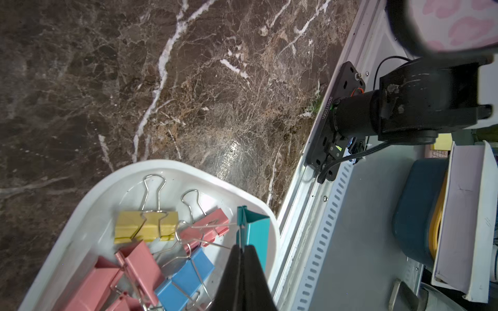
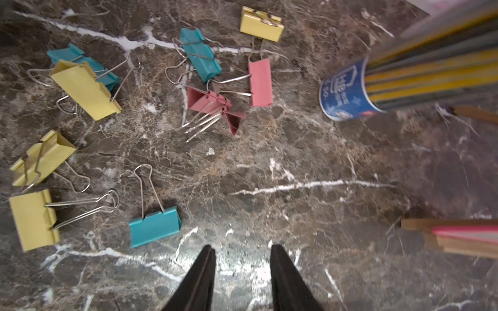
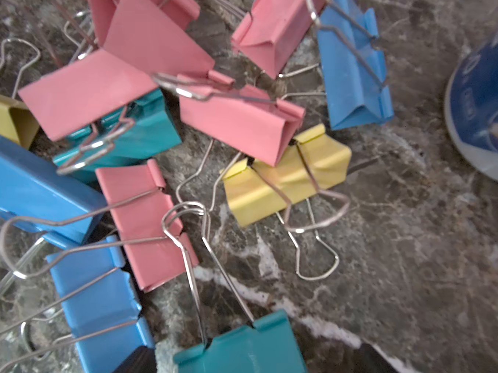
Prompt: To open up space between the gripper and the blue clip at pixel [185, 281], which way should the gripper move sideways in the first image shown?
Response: right

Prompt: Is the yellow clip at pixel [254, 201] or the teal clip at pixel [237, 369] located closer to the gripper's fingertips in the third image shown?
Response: the teal clip

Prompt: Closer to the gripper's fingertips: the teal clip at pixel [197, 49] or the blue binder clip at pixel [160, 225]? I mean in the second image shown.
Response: the blue binder clip

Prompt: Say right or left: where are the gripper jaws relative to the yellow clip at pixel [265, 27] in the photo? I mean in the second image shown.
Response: left

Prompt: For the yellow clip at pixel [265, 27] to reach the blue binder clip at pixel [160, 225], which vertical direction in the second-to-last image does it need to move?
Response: down

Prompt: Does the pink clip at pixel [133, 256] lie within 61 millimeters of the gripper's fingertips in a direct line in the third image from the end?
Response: no

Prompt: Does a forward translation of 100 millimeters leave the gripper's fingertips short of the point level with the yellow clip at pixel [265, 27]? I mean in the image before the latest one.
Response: yes

